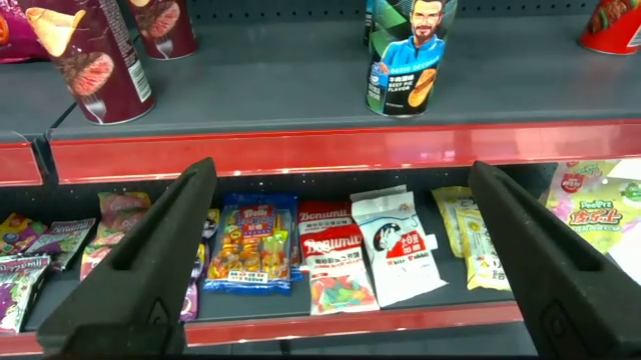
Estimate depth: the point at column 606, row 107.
Roughly 0.329 m
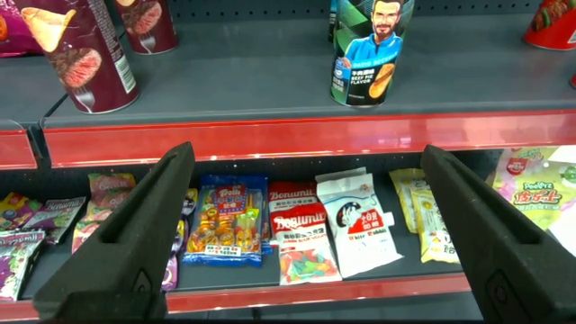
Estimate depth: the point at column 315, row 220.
Roughly 0.644 m
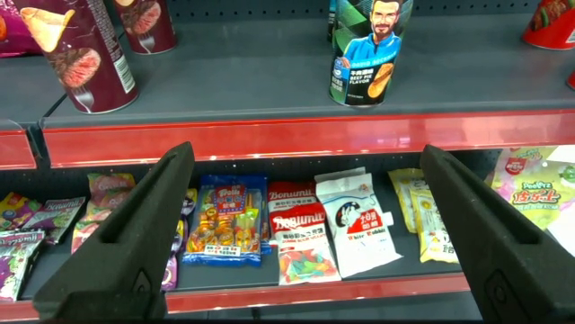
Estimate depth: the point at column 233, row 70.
Roughly 0.376 m
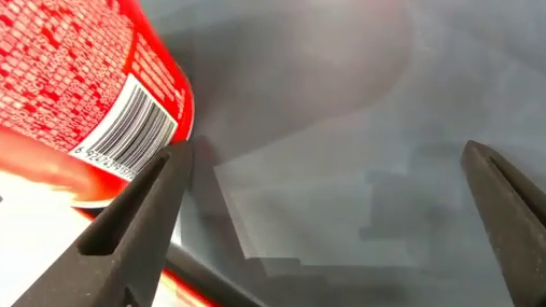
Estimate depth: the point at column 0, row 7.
Roughly 0.064 m
